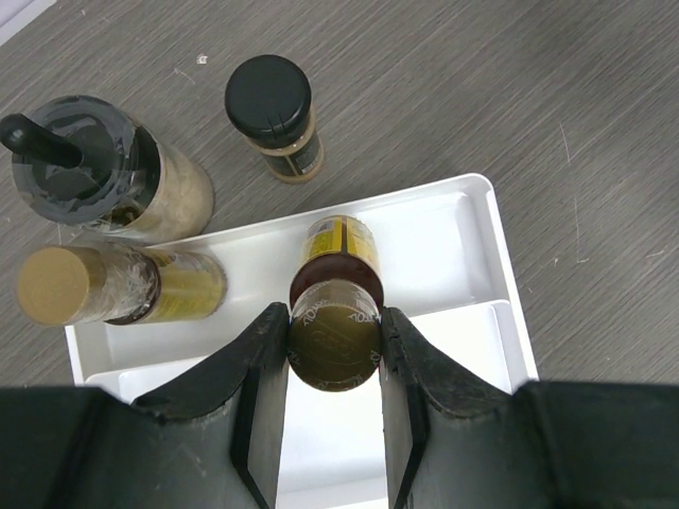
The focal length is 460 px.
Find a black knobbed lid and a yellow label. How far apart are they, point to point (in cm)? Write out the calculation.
Black knobbed lid: pixel (72, 143), depth: about 20.4 cm
Yellow label: pixel (194, 283), depth: about 25.0 cm
Gap in the image plane: about 7.7 cm
Depth gap = 25.0 - 20.4 = 4.6 cm
Total distance = sqrt(gap in the image plane^2 + depth gap^2) = sqrt(7.7^2 + 4.6^2) = 9.0 cm
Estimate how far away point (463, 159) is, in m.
0.313
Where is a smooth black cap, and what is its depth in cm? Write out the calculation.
Pixel: (268, 89)
Edges: (268, 55), (268, 147)
Span in the image = 147 - 55 = 92 px
Physical span: about 4.3 cm
Depth = focal length * physical span / span in the image = 460 * 4.3 / 92 = 21.5 cm
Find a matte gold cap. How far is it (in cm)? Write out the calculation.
Pixel: (63, 270)
Edges: (17, 286), (100, 286)
Span in the image = 100 - 17 = 83 px
Physical span: about 2.9 cm
Depth = focal length * physical span / span in the image = 460 * 2.9 / 83 = 16.1 cm
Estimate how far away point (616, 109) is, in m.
0.310
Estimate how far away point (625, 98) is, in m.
0.311
